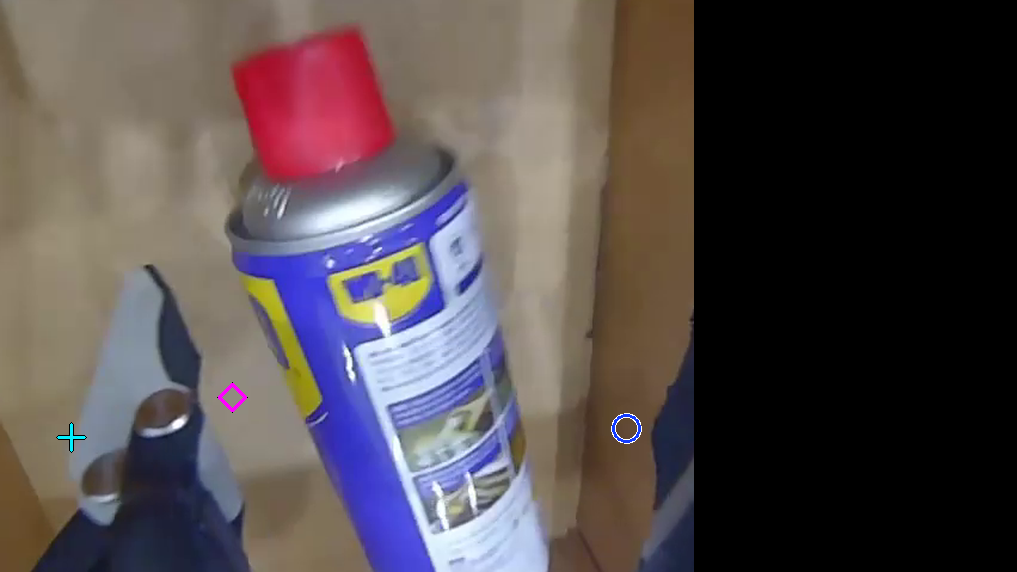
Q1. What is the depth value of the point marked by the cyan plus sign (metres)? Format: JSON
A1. {"estimate_m": 0.213}

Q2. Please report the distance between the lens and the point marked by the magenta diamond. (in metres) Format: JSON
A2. {"estimate_m": 0.212}

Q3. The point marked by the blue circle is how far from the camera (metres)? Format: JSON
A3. {"estimate_m": 0.205}

